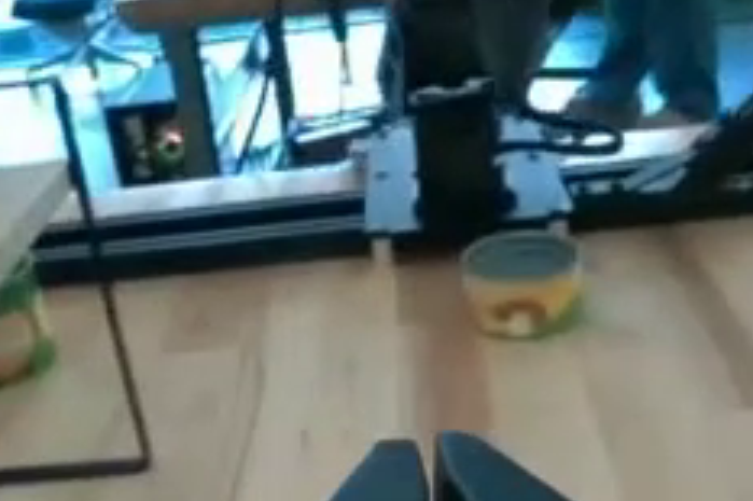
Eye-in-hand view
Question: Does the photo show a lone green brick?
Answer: no

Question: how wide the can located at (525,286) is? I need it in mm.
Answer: It measures about 61 millimeters.

